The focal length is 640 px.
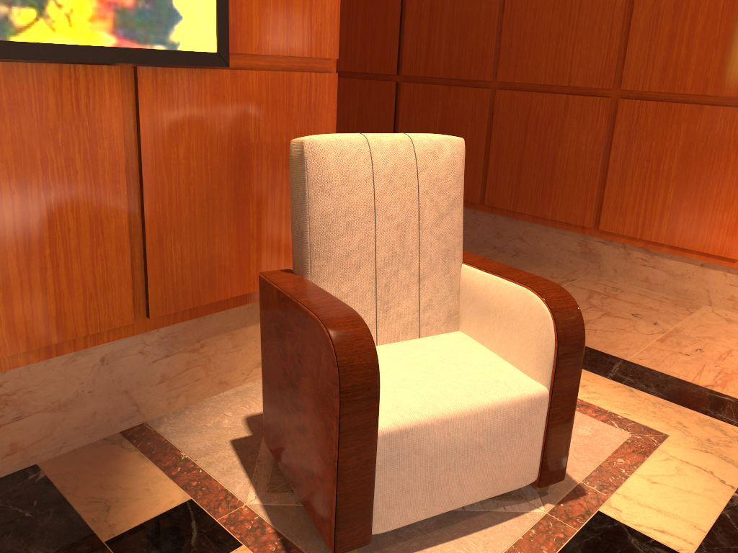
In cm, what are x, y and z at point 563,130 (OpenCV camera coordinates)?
(115, -72, 380)

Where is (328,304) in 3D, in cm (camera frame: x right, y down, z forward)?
(-10, 13, 154)

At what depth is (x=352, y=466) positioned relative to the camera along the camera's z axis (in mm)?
1452

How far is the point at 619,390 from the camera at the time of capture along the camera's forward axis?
246cm

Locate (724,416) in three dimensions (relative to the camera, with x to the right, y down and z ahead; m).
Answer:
(1.29, 0.60, 2.31)

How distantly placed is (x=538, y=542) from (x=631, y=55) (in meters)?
2.74

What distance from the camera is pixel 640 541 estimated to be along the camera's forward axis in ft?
5.46

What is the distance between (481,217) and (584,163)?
2.80 ft

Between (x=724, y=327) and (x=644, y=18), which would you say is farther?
(x=644, y=18)

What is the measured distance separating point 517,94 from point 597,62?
1.76 ft

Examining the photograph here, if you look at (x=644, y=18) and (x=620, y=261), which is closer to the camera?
(x=644, y=18)

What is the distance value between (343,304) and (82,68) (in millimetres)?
918

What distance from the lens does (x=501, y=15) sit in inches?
156

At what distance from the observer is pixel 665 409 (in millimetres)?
2340

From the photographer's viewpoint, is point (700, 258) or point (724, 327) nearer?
point (724, 327)

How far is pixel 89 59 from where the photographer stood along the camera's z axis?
160 cm

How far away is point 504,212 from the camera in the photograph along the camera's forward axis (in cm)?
420

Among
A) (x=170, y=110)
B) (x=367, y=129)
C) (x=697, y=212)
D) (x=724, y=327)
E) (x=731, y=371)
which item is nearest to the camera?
(x=170, y=110)

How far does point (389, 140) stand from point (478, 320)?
1.99 feet

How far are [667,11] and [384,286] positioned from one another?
2.47 meters

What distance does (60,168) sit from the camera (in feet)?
5.49

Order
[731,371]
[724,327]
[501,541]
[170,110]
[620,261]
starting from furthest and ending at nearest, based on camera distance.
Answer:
[620,261] > [724,327] > [731,371] > [170,110] > [501,541]

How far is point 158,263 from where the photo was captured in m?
1.95
